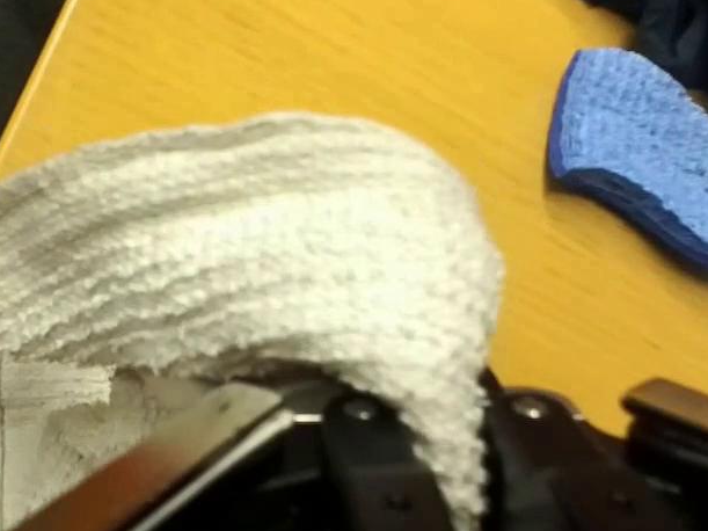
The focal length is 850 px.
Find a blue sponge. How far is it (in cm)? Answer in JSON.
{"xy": [668, 161], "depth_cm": 35.4}
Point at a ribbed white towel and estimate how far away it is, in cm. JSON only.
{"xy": [257, 240], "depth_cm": 15.2}
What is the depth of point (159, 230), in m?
0.155
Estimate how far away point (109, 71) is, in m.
0.305
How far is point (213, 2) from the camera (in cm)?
32.5
